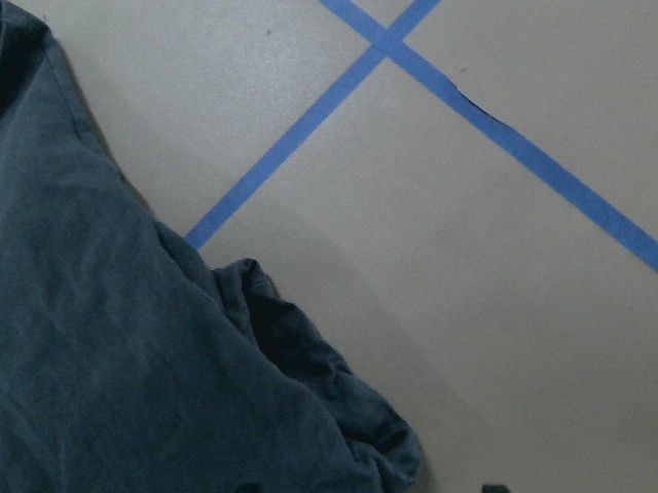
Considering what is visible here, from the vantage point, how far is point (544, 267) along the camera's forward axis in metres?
0.196

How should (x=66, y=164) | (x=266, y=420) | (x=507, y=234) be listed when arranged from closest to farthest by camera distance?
(x=266, y=420) < (x=507, y=234) < (x=66, y=164)

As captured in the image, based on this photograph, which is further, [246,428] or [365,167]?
[365,167]

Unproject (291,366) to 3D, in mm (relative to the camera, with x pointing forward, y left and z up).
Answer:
(204, 17, -52)

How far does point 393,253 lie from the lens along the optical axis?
0.689 feet

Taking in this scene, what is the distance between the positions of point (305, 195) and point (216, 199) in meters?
0.045

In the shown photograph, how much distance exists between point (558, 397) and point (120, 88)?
26.0 centimetres

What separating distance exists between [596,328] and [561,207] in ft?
0.165

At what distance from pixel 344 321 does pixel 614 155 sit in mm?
133

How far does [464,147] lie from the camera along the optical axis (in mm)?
212

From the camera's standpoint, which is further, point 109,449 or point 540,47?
point 540,47

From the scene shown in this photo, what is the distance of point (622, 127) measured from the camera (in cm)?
20.0

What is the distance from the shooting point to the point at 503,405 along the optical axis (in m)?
0.190

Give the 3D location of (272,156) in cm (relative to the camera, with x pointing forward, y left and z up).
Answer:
(23.1, 2.8, 4.3)

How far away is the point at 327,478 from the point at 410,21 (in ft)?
0.670

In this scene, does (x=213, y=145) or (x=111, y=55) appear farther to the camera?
(x=111, y=55)

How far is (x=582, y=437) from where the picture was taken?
18.2 centimetres

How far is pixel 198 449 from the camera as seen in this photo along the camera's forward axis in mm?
180

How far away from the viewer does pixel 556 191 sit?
20.1 centimetres

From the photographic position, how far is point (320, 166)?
22.5cm

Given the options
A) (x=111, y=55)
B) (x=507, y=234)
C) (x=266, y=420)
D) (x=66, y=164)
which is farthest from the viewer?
(x=111, y=55)

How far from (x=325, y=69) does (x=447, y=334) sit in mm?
139

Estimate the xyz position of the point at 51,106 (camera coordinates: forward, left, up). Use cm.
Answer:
(24.4, 14.3, 7.1)
